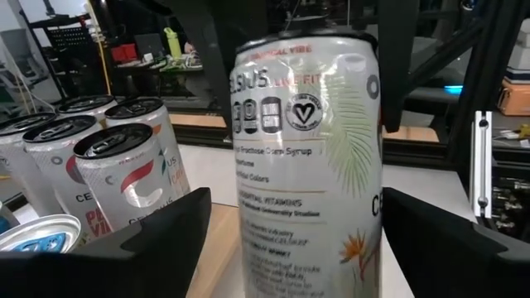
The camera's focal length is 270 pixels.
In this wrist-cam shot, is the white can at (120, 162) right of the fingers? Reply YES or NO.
NO
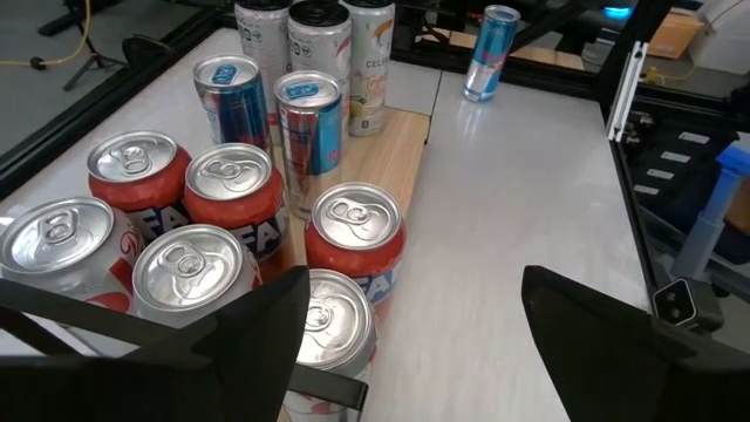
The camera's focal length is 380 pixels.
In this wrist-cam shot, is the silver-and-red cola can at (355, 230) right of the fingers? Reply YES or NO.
NO
